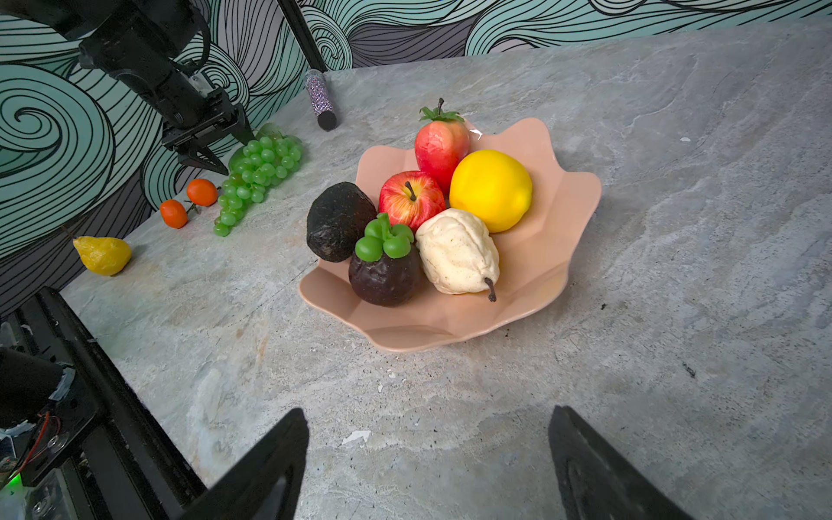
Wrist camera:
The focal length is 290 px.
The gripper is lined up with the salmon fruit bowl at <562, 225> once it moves 4.2 inches to the right and 0.2 inches up.
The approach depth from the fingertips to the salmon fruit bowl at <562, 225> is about 5.9 inches.
